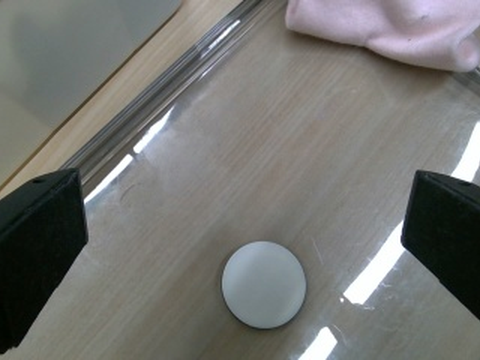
<question>How wide does the hand have to open to take the white round disc? A rough figure will do. Write numbers in words.</question>
<answer>Thirty-six millimetres</answer>
<question>How far do you reckon the white round disc near (264, 285) is from the pink sock near (390, 29)? A rough figure will do. Write numbers in words.</question>
<answer>One hundred forty-six millimetres</answer>
<question>Is the pink sock or is the white round disc the farther one from the camera?</question>
<answer>The pink sock</answer>
